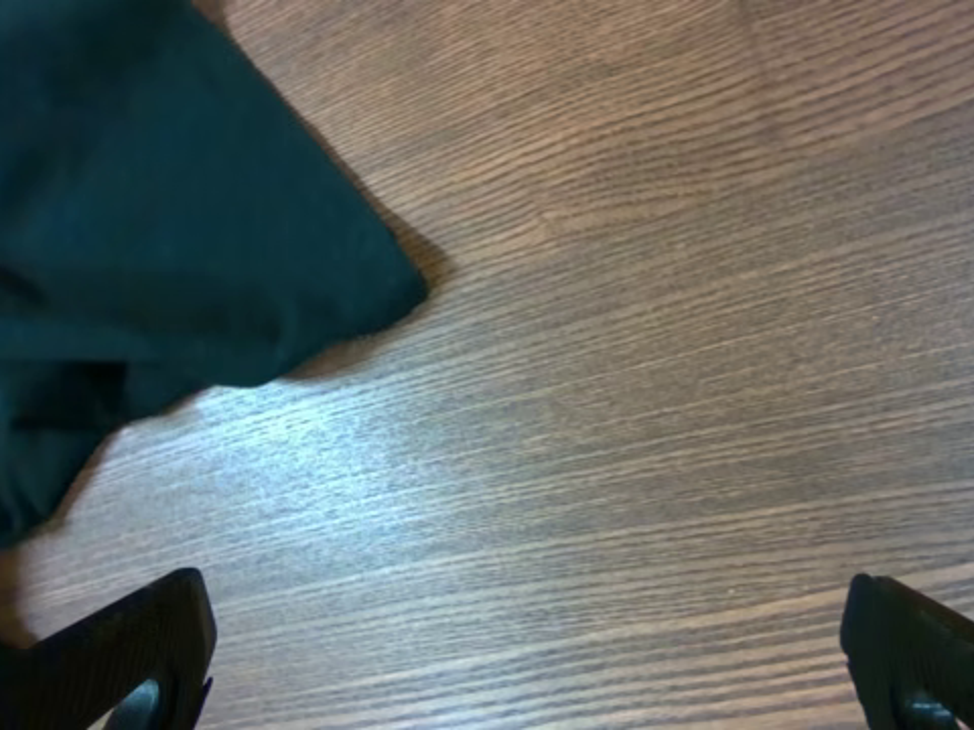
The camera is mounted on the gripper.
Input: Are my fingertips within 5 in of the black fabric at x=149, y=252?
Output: No.
